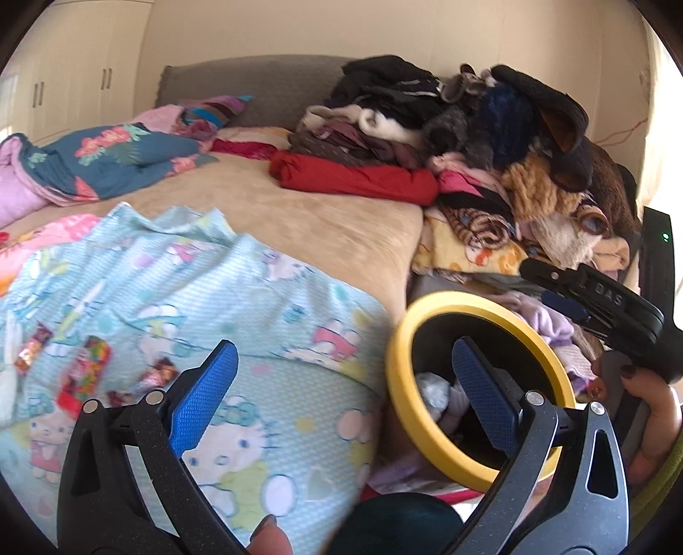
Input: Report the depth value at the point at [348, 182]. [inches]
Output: 28.6 inches
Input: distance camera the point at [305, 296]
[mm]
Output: 318 millimetres
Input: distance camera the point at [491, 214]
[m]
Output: 0.706 metres
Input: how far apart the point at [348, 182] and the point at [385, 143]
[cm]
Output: 24.6 centimetres
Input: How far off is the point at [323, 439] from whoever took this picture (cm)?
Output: 19.0 centimetres
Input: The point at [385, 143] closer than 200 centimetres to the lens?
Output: yep
